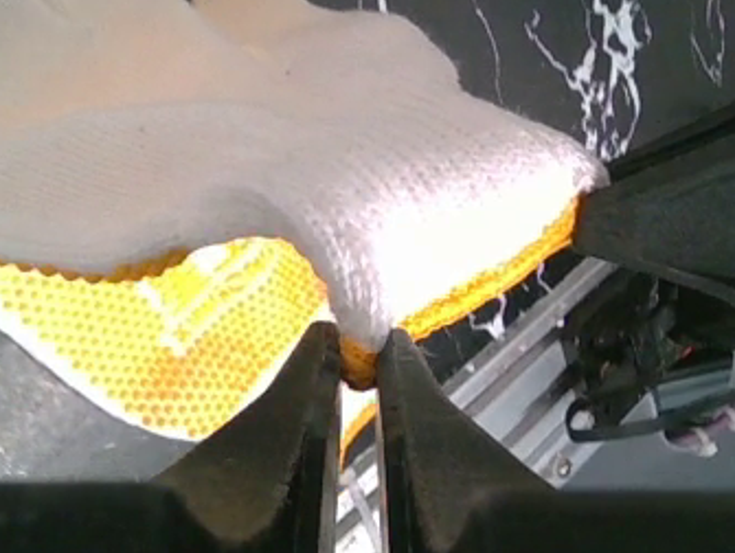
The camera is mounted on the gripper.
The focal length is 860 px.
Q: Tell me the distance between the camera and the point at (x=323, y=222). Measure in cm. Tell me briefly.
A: It's roughly 13.5 cm from the lens.
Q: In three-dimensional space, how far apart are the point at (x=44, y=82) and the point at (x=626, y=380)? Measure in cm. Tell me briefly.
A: Roughly 33.4 cm in a straight line.
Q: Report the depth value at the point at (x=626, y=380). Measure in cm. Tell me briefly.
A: About 44.8 cm.
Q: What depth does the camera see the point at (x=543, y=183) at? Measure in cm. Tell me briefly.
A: That's 16.1 cm.
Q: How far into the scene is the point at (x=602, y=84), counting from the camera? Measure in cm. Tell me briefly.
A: The camera is 41.4 cm from the point at (x=602, y=84).
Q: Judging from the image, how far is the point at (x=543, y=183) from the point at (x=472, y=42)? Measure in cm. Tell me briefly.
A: Best guess: 20.9 cm.
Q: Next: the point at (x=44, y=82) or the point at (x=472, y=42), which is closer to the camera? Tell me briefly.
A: That would be the point at (x=44, y=82).
